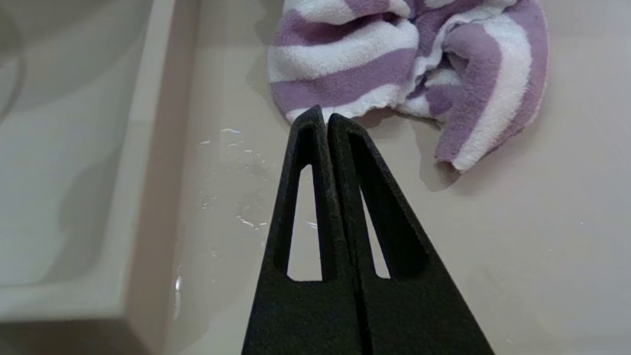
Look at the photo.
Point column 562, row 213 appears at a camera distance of 11.0 inches.
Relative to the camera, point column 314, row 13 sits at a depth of 11.2 inches.
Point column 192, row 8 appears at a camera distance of 13.8 inches.
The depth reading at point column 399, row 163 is 11.8 inches.
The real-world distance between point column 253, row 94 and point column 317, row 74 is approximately 2.2 inches.
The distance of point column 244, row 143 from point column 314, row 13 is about 3.5 inches.
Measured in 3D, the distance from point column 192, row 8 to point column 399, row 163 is 7.4 inches.
